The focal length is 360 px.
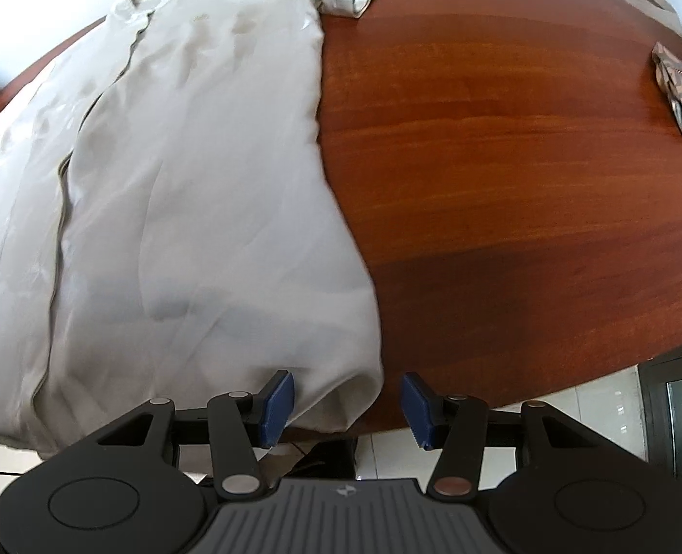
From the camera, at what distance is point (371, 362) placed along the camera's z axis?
0.18 metres

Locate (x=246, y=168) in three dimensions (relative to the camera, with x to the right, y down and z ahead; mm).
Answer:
(-66, -76, 235)

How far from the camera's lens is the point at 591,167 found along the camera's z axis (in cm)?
22.0

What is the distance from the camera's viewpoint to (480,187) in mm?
221

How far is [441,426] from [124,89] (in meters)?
0.40

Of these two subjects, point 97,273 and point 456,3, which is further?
point 456,3

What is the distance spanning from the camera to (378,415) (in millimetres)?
180

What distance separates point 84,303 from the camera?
21.2 centimetres

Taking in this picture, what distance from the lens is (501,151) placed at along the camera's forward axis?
230 millimetres

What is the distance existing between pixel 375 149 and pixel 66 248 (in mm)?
258

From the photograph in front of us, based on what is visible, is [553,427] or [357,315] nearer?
[553,427]

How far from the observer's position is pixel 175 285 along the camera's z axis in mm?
207

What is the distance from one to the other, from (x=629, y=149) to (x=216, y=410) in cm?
35.3

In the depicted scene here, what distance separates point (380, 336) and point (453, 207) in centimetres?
9.5

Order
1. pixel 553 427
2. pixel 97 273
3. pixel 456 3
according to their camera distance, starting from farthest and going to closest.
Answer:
pixel 456 3 → pixel 97 273 → pixel 553 427

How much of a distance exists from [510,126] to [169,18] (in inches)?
17.33

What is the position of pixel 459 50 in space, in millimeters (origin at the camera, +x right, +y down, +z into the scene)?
(111, -216, 275)

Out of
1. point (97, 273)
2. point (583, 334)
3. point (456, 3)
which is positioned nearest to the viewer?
point (583, 334)

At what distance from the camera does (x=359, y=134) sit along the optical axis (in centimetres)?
24.4

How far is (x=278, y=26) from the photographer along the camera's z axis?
0.961 feet

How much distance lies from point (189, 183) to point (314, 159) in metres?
0.09

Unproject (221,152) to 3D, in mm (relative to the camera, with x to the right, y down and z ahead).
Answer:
(-89, -92, 243)
